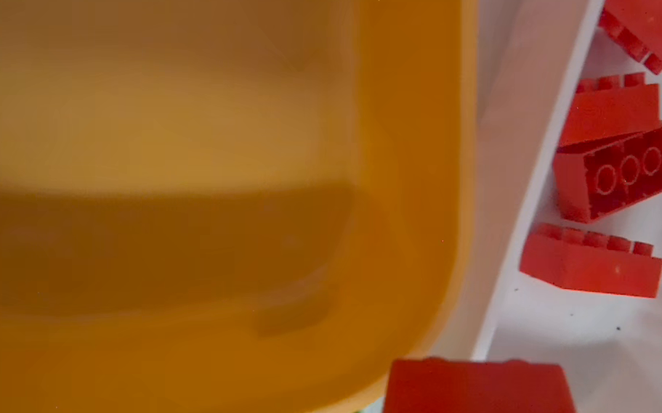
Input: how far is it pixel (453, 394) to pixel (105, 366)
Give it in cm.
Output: Straight line: 12 cm.
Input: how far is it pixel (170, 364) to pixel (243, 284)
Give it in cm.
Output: Straight line: 4 cm.
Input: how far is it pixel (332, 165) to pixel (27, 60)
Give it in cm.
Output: Straight line: 10 cm.
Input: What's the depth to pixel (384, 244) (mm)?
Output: That's 181 mm.
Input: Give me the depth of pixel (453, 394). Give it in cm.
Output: I'd estimate 8 cm.
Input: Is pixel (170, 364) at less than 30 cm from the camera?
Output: yes
